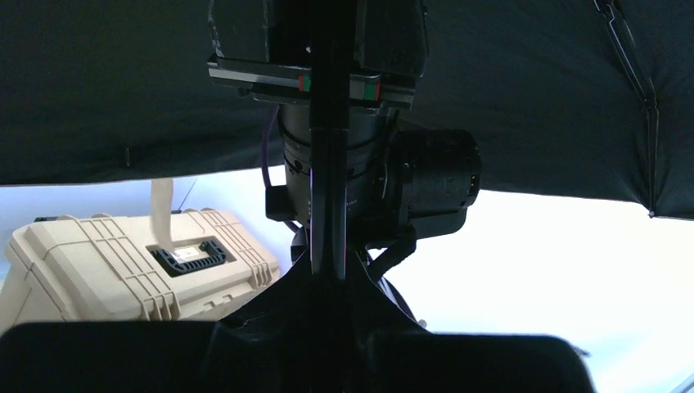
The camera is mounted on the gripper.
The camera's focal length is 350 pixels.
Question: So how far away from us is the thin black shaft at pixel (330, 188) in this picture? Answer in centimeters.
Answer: 9.2 centimeters

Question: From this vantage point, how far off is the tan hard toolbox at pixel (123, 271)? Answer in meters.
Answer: 0.533 meters

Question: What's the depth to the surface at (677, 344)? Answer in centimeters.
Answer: 58.0 centimeters

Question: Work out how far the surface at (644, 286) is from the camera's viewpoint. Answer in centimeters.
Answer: 59.3 centimeters

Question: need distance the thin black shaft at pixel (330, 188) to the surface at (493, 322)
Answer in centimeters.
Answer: 70.3 centimeters

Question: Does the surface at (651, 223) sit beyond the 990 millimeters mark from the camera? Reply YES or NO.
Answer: NO

